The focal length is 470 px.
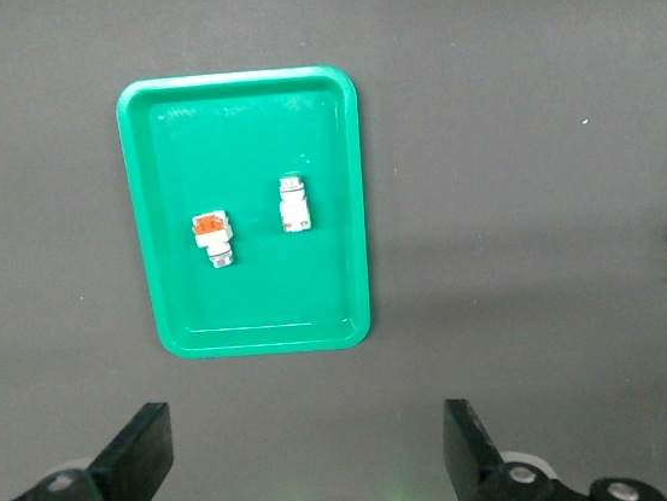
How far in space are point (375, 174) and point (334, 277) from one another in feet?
0.445

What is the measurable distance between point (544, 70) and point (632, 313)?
0.329 m

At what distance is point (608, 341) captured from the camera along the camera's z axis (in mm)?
605

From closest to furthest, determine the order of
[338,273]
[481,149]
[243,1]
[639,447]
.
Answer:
[243,1] → [481,149] → [338,273] → [639,447]

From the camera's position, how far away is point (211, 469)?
66.1 cm

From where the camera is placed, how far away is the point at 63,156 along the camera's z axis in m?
0.551

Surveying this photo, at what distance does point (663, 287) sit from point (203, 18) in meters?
0.644

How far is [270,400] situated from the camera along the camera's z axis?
63.1 centimetres

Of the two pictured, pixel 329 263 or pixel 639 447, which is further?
pixel 639 447

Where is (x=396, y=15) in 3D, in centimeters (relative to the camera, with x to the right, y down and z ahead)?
(6.9, -25.7, 50.9)

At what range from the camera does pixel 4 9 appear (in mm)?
511

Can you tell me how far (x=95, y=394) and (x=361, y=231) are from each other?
1.394ft

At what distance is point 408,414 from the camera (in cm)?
63.6

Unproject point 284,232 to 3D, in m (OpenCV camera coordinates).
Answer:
(-0.060, -0.022, 0.571)

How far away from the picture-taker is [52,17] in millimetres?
513

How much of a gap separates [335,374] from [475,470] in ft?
1.704

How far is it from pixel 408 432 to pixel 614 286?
13.08 inches

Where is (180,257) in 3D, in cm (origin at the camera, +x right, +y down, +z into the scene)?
(-18.9, 0.9, 57.9)

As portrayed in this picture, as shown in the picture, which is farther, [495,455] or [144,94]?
[144,94]

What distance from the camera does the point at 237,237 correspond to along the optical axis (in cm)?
57.3

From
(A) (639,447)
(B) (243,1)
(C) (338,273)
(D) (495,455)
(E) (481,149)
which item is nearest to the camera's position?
(D) (495,455)

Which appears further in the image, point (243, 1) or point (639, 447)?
point (639, 447)

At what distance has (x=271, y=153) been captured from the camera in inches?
21.54
